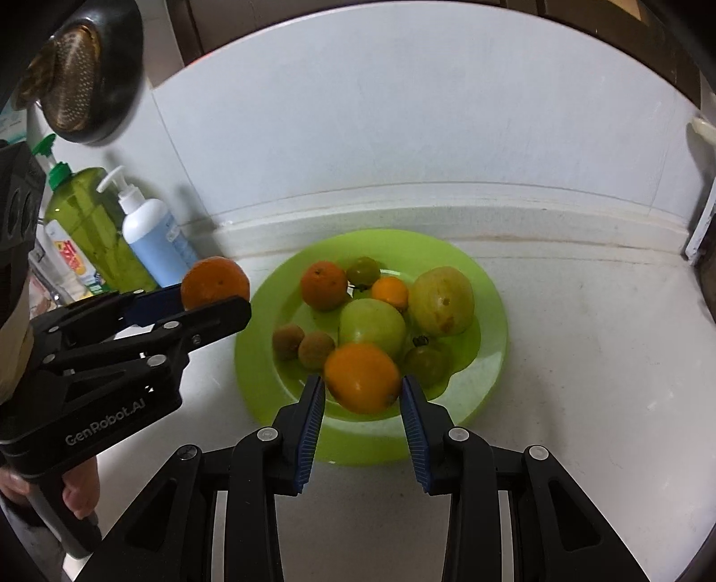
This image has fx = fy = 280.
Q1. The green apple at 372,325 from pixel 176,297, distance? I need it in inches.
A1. Straight line: 4.8 in.

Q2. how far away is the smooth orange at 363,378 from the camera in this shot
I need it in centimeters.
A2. 10.6 cm or so.

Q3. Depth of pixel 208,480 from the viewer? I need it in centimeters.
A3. Approximately 6.0 cm.

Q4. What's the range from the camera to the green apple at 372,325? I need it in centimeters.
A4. Depth: 17.4 cm.

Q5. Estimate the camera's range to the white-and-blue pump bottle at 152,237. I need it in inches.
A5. 8.5 in, roughly.

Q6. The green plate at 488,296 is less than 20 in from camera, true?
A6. yes

